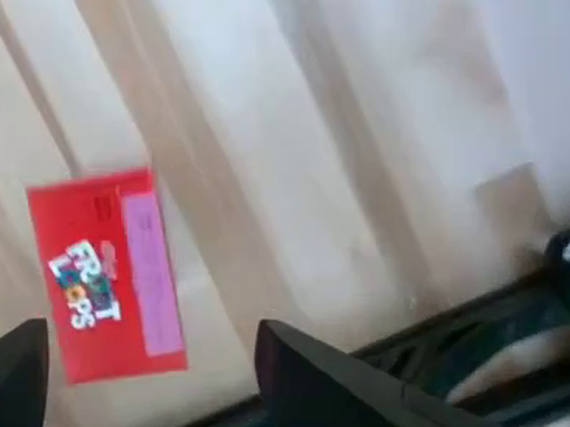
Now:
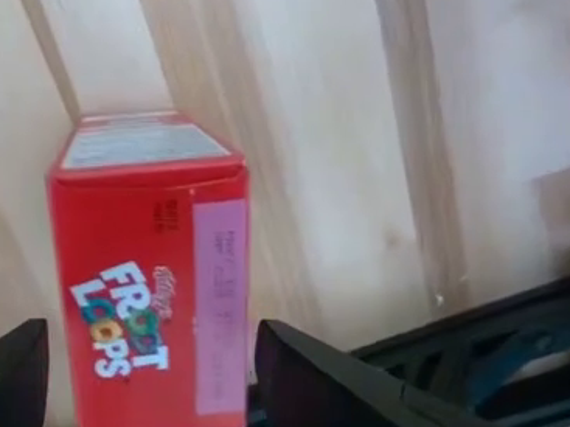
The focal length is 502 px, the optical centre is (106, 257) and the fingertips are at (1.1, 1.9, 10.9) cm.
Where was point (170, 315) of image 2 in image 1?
[116, 277]
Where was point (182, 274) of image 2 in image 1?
[119, 246]
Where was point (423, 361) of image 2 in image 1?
[399, 354]
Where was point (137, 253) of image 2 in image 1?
[88, 234]
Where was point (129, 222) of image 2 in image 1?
[79, 213]
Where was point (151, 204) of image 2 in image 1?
[92, 199]
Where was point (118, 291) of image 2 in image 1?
[80, 263]
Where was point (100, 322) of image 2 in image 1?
[70, 286]
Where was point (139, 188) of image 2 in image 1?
[82, 190]
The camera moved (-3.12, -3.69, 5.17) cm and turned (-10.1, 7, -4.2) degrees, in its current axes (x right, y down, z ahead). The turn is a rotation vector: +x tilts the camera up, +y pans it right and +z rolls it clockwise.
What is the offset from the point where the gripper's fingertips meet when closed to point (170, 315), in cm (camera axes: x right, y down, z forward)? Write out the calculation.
Same point in image 1: (116, 277)
Lens distortion: small
With the camera's turn undone = (116, 277) rotated by (10.1, -7, 4.2) degrees = (56, 186)
Disparity in y = 186 - 315 = -129 px
Pixels from centre = 186 - 257 = -71 px
Depth = (focal length · move down - pixels from centre · move ahead) / disparity = (502 · (-3.69) - (-71) · 5.17) / (-129) = (-1852.38 - (-367.07)) / (-129) = -1485.31 / (-129) = 11.5 cm
Right of the camera = (x - centre x) · depth / focal length = (170 - 106) · 11.5 / 502 = 1.5 cm
Down from the camera = (y - centre y) · depth / focal length = (315 - 257) · 11.5 / 502 = 1.3 cm
From the fingertips = (right, down, depth) - fingertips = (1.5, 1.3, 11.5) - (1.1, 1.9, 10.9) = (0.4, -0.6, 0.6) cm
Is that point where the fingertips would close? maybe
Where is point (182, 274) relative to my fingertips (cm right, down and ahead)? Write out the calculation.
Same point in image 1: (119, 246)
Lens distortion: small
With the camera's turn undone = (119, 246) rotated by (10.1, -7, 4.2) degrees = (61, 155)
Disparity in x = 61 - 182 = -121 px
Pixels from centre = 61 - 106 = -45 px
Depth = (focal length · move right - pixels from centre · move ahead) / disparity = (502 · (-3.12) - (-45) · 5.17) / (-121) = (-1566.24 - (-232.65)) / (-121) = -1333.59 / (-121) = 11.0 cm
Right of the camera = (x - centre x) · depth / focal length = (182 - 106) · 11.0 / 502 = 1.7 cm
Down from the camera = (y - centre y) · depth / focal length = (274 - 257) · 11.0 / 502 = 0.4 cm
From the fingertips = (right, down, depth) - fingertips = (1.7, 0.4, 11.0) - (1.1, 1.9, 10.9) = (0.6, -1.5, 0.1) cm
Is that point where the fingertips would close? maybe
